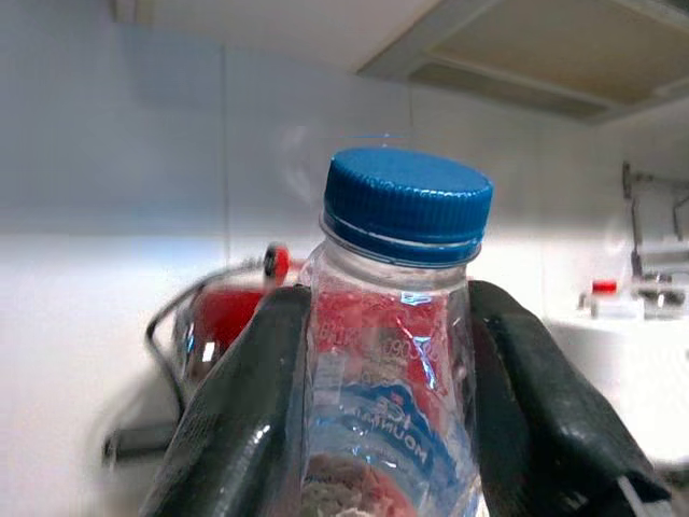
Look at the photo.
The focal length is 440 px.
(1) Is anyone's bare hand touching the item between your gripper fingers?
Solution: No, none is visible.
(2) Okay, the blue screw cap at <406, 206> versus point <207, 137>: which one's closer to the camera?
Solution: The blue screw cap at <406, 206>
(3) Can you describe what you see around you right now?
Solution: My dark gripper fingers are holding a clear plastic bottle with a blue cap and a partly readable label. Behind it is a pale panelled wall, with a blurry red cylinder and black hose on the left. On the right there are some metal fittings and a small item with a red top, and part of a range-hood-like fixture is overhead.
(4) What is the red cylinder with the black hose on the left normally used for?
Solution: It looks like a fire extinguisher, which is used to put out small fires.
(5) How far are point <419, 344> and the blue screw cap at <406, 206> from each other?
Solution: 2.5 cm
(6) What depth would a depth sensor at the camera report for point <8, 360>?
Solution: 35.5 cm
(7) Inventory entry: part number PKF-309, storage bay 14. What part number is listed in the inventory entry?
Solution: The part number listed is PKF-309.
